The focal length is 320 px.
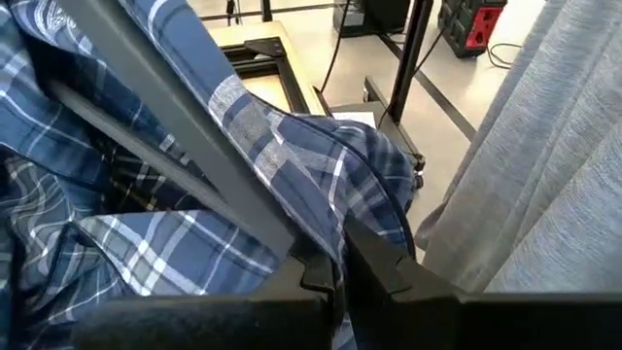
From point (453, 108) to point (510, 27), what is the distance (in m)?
1.108

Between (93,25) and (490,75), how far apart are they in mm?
2119

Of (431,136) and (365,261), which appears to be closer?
(365,261)

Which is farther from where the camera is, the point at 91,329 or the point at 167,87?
the point at 167,87

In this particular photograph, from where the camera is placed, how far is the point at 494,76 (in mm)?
1797

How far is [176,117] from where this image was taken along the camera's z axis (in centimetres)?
8.0

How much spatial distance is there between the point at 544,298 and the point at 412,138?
4.939 ft

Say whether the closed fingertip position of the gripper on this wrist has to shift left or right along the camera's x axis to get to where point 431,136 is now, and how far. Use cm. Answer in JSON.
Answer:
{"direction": "right", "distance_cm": 55.9}

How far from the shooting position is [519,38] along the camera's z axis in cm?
207.8

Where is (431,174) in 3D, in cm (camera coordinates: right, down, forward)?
(52.1, -1.0, 133.0)

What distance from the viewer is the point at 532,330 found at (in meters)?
0.036

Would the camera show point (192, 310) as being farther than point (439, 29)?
No

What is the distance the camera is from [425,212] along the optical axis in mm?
1214

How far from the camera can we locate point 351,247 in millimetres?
83

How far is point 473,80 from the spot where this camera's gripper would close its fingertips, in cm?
197.0

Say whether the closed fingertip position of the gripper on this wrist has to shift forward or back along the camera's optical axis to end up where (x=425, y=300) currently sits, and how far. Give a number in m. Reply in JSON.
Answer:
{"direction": "back", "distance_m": 0.063}

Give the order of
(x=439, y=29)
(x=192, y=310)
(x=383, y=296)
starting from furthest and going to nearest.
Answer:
(x=439, y=29) > (x=383, y=296) > (x=192, y=310)

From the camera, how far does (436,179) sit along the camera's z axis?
1313mm

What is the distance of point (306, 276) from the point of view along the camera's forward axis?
64 mm

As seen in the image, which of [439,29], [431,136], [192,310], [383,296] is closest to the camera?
[192,310]

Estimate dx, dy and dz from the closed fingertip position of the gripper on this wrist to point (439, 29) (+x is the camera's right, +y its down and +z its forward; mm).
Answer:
(825, -956, 1887)

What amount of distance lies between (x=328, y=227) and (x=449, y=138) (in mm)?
1537

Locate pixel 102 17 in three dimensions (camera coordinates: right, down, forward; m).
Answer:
(-0.048, -0.037, 0.073)

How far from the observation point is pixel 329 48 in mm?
1816

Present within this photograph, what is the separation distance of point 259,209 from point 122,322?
53 millimetres

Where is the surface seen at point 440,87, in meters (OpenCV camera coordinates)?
(0.717, -0.488, 1.706)
